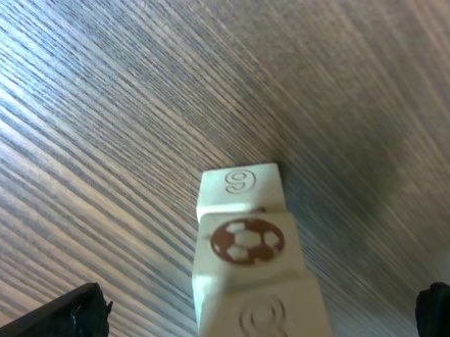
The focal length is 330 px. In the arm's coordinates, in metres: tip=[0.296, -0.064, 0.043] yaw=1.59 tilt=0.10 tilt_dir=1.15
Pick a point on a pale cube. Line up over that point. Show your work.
Pale cube: pixel (249, 250)
Spot straight below the gripper: (253, 199)
Gap right in the image ≈ -0.004 m
Gap up in the image ≈ 0.014 m, after correcting for the viewing angle (in raw pixels, the point is below the landing spot)
Image right, in the arm's axes = (cos(yaw), sin(yaw)) = (cos(1.59), sin(1.59)) = (-0.019, 1.000)
Image up, in the arm's axes = (-sin(yaw), cos(yaw)) = (-1.000, -0.019)
Move = gap right × image right + gap up × image up = -0.004 × (-0.019, 1.000) + 0.014 × (-1.000, -0.019) = (-0.014, -0.004) m
Target = tip + move = (0.296, -0.064) + (-0.014, -0.004) = (0.282, -0.068) m
Length of the move = √((-0.014)² + (-0.004)²) = 0.015 m
Lined up to begin with (within 0.02 m)? 0.015 < 0.02, so yes
